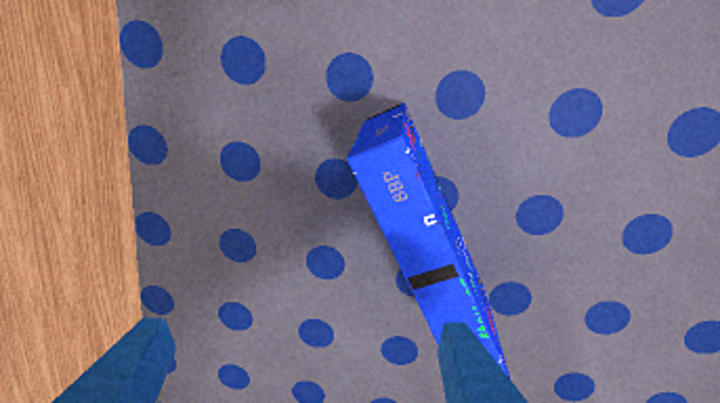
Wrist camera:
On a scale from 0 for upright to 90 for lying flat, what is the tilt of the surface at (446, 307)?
90 deg.
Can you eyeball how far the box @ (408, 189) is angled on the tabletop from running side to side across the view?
65 deg.
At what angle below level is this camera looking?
65 deg.
